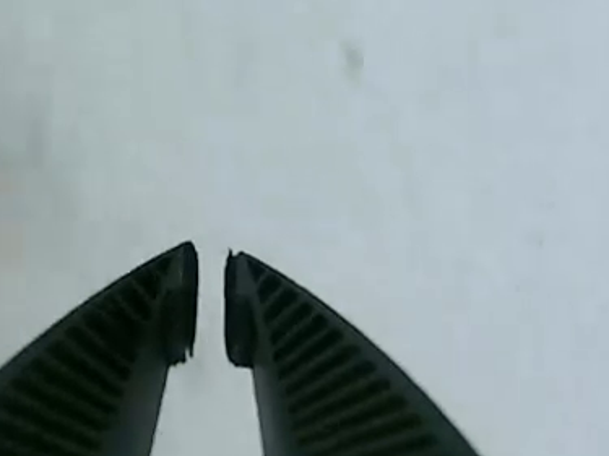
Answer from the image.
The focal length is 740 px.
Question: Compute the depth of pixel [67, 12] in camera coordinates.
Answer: 0.203 m.

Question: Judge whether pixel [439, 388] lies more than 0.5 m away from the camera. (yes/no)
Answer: No.

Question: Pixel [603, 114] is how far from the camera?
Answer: 0.230 m.

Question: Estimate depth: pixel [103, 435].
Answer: 0.092 m.

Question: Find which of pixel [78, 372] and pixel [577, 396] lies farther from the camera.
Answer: Pixel [577, 396].

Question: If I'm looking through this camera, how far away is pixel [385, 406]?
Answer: 0.098 m.

